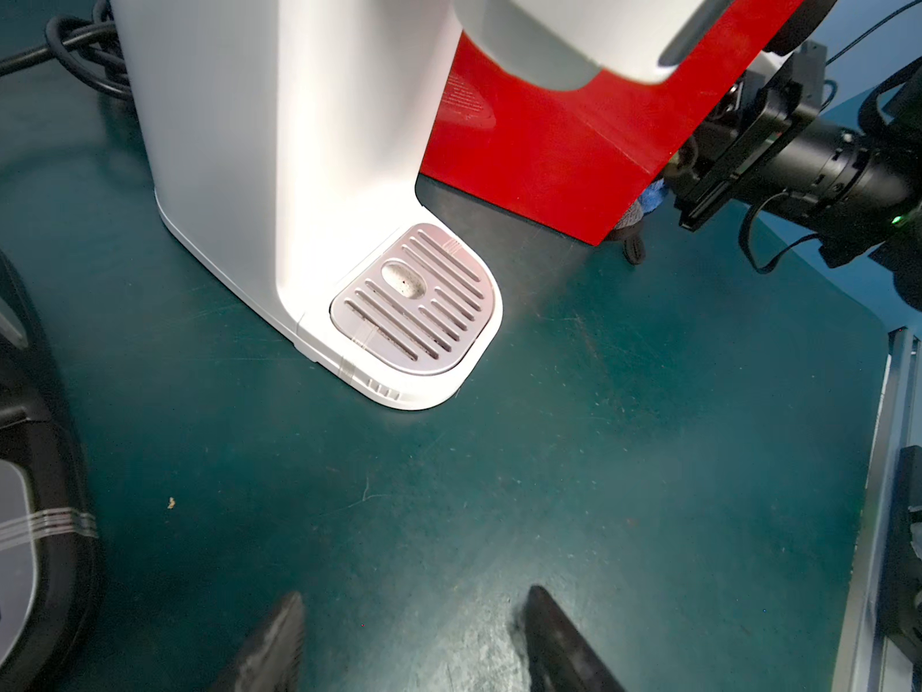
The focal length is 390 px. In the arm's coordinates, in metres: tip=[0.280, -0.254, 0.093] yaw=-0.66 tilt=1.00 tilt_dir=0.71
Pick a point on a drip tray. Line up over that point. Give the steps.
Drip tray: pixel (414, 311)
Going straight down, the gripper lands at: (356, 576)
Error right in the image ≈ 0.018 m
Error up in the image ≈ 0.114 m
Image right, in the arm's axes = (cos(yaw), sin(yaw)) = (cos(-0.66), sin(-0.66)) = (0.790, -0.613)
Image up, in the arm's axes = (-sin(yaw), cos(yaw)) = (0.613, 0.790)
Move = error right × image right + error up × image up = 0.018 × (0.790, -0.613) + 0.114 × (0.613, 0.790) = (0.084, 0.079) m
Goal = tip + move = (0.280, -0.254) + (0.084, 0.079) = (0.364, -0.175) m
Distance to move = √(0.084² + 0.079²) = 0.115 m
Lined up to begin with (within 0.02 m)? 0.115 ≥ 0.02, so no
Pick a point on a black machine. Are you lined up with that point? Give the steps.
Black machine: pixel (866, 188)
Going straight down, the gripper lands at: (356, 576)
Error right in the image ≈ 0.297 m
Error up in the image ≈ 0.205 m
Image right, in the arm's axes = (cos(yaw), sin(yaw)) = (cos(-0.66), sin(-0.66)) = (0.790, -0.613)
Image up, in the arm's axes = (-sin(yaw), cos(yaw)) = (0.613, 0.790)
Move = error right × image right + error up × image up = 0.297 × (0.790, -0.613) + 0.205 × (0.613, 0.790) = (0.360, -0.020) m
Goal = tip + move = (0.280, -0.254) + (0.360, -0.020) = (0.640, -0.274) m
Distance to move = √(0.360² + (-0.020)²) = 0.361 m
Lined up (within 0.02 m)? 0.361 ≥ 0.02, so no
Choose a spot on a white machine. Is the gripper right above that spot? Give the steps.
White machine: pixel (287, 94)
Going straight down, the gripper lands at: (356, 576)
Error right in the image ≈ -0.049 m
Error up in the image ≈ 0.117 m
Image right, in the arm's axes = (cos(yaw), sin(yaw)) = (cos(-0.66), sin(-0.66)) = (0.790, -0.613)
Image up, in the arm's axes = (-sin(yaw), cos(yaw)) = (0.613, 0.790)
Move = error right × image right + error up × image up = -0.049 × (0.790, -0.613) + 0.117 × (0.613, 0.790) = (0.033, 0.122) m
Goal = tip + move = (0.280, -0.254) + (0.033, 0.122) = (0.313, -0.132) m
Distance to move = √(0.033² + 0.122²) = 0.126 m
Lined up (within 0.02 m)? 0.126 ≥ 0.02, so no
